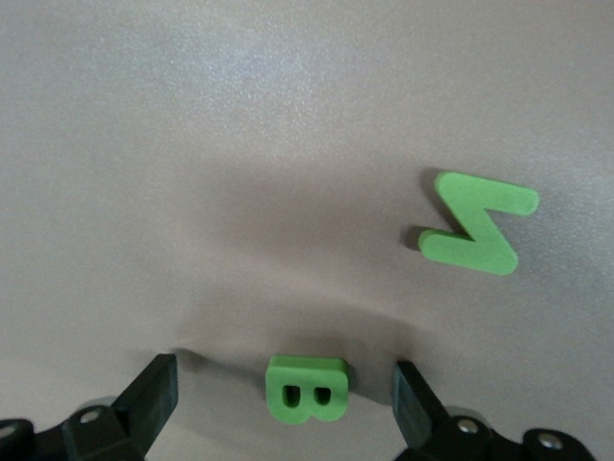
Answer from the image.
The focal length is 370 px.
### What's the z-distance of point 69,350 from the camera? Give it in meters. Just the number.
0.154

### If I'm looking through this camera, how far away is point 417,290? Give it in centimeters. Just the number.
13.5

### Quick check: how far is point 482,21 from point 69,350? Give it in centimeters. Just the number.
19.6

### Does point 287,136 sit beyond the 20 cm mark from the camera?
No

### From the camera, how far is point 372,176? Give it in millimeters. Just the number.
127

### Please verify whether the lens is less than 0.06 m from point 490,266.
No

